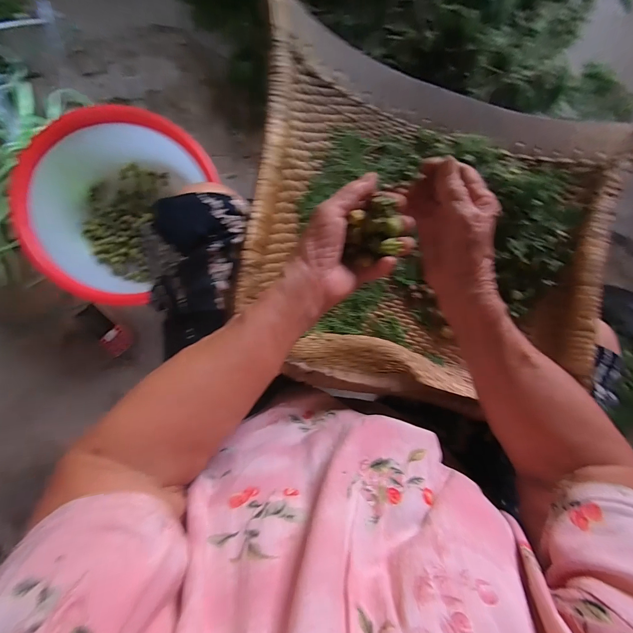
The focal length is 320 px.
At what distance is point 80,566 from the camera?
0.15 metres

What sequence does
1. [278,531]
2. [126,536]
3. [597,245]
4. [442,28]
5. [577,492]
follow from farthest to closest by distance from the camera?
[442,28], [597,245], [577,492], [278,531], [126,536]

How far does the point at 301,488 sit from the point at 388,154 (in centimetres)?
41.8

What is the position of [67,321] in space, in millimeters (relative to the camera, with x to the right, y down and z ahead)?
(-565, 12, 724)

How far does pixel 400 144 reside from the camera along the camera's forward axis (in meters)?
0.44

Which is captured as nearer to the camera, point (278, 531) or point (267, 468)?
point (278, 531)

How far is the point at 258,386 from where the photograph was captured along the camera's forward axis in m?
0.25

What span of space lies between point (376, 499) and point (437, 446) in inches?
3.23

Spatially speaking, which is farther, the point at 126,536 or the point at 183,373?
the point at 183,373

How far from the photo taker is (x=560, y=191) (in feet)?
1.39

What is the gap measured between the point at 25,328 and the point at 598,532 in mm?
965

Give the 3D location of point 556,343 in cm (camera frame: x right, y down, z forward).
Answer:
(28.3, 3.1, 37.6)

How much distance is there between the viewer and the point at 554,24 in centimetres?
78.9

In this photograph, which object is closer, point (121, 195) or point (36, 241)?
point (36, 241)

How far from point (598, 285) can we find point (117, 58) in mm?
1000

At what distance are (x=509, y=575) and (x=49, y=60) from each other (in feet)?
3.61

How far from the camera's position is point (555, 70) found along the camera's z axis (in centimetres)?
78.4

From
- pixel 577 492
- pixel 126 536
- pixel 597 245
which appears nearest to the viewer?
pixel 126 536

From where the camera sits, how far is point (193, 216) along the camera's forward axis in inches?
11.51

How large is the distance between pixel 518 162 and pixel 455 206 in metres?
0.27

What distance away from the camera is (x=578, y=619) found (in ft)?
0.59

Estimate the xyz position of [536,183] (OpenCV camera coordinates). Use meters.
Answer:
(0.273, -0.165, 0.396)

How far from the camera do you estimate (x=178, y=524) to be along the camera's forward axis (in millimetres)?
211
